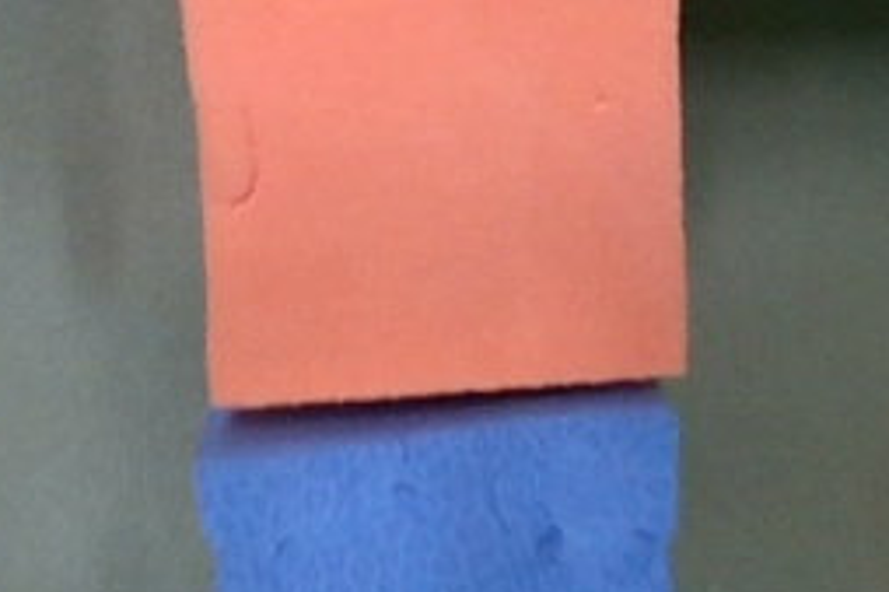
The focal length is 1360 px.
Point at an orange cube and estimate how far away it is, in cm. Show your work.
Pixel: (435, 61)
Edges: (199, 150), (677, 118)
Size in pixels = sqrt((677 - 199)^2 + (150 - 118)^2) = 479 px
Real size: about 5.6 cm
Distance = focal length * real size / size in pixels = 1360 * 5.6 / 479 = 15.9 cm
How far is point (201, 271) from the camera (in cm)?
22.2
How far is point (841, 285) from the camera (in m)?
0.230
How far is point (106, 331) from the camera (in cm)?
22.3
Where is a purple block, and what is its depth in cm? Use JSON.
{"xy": [442, 569], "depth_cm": 16.6}
